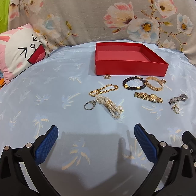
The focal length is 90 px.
Prompt: What is the distance between the camera and the grey floral blanket at 110,19, in cm?
Response: 38.7

Prompt: What's the distance from my viewpoint to the gold watch at 148,97, in cm?
Response: 18.5

Prompt: How far does the grey floral blanket at 110,19 sit from the point at 162,100, in cm?
Response: 50.4

Prompt: Verify: the point at 66,148 has smaller depth from the camera than the empty red box at 130,68. Yes or no?
Response: Yes

Prompt: the point at 162,100 further than 40 cm from cam
Yes or no?
Response: No

Prompt: what depth is the point at 114,21 at
Answer in cm.
Response: 39.6

Prompt: Would the point at 66,30 be farther from the viewpoint than the point at 34,131? Yes or no?
Response: Yes

Prompt: Please verify whether the lens is less than 5 cm from the point at 147,135. Yes or no?
Response: No

